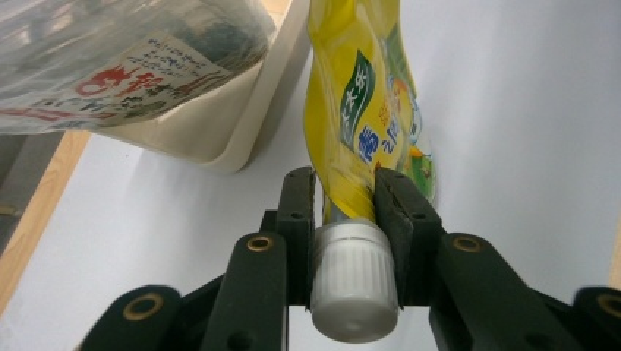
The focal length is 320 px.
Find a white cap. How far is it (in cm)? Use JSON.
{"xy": [355, 304], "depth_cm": 7.5}
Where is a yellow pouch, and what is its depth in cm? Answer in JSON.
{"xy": [363, 122], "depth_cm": 11.0}
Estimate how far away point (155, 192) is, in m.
0.323
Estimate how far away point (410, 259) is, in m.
0.078
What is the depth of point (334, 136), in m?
0.093
